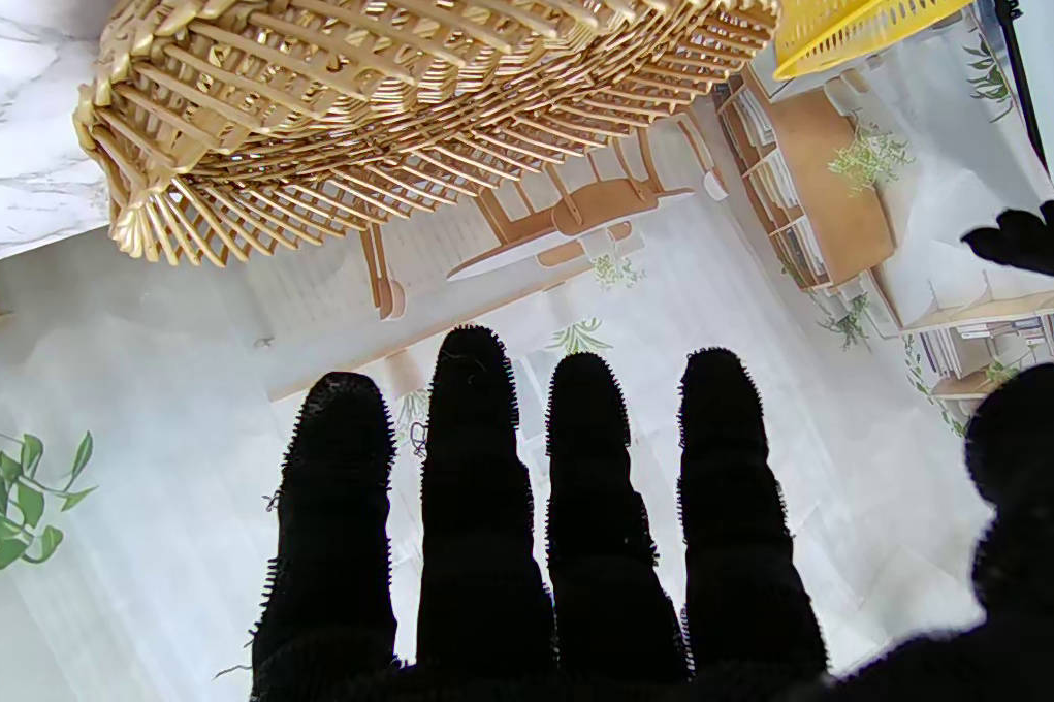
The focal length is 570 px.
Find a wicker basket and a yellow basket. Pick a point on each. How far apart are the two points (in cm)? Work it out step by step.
Wicker basket: pixel (322, 94), depth: about 16.5 cm
Yellow basket: pixel (859, 1), depth: about 31.3 cm
Gap in the image plane: about 25.2 cm
Depth gap = 31.3 - 16.5 = 14.8 cm
Total distance = sqrt(gap in the image plane^2 + depth gap^2) = sqrt(25.2^2 + 14.8^2) = 29.2 cm
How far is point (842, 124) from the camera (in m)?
1.064
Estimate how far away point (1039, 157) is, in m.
1.189
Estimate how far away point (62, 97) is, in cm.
22.7
